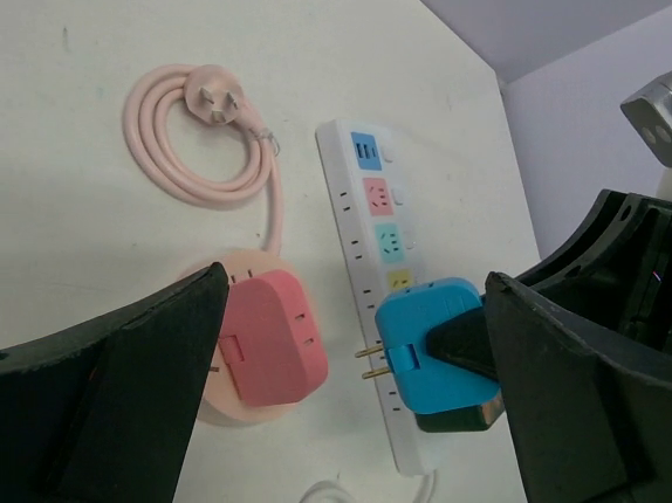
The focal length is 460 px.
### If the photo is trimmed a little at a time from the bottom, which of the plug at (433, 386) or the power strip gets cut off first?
the plug

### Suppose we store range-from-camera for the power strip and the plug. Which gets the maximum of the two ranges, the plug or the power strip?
the power strip

